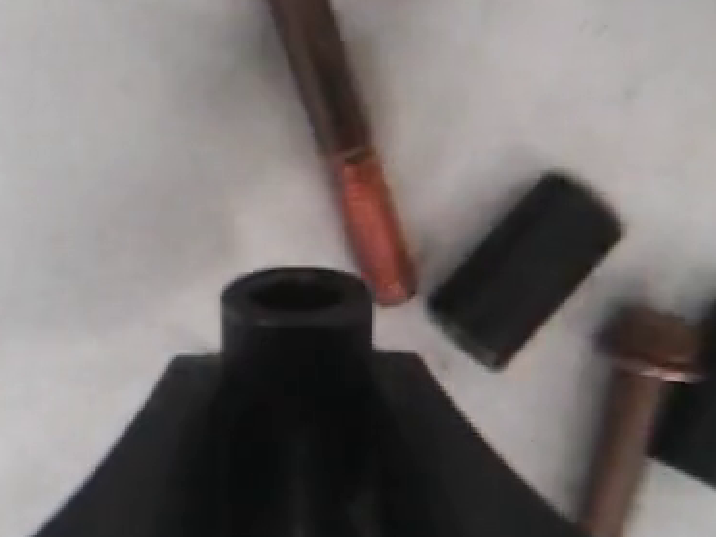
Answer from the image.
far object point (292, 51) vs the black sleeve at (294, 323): point (292, 51)
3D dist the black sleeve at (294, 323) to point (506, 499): 0.028 m
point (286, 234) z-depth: 0.179 m
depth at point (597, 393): 0.206 m
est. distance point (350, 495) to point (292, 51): 0.081 m
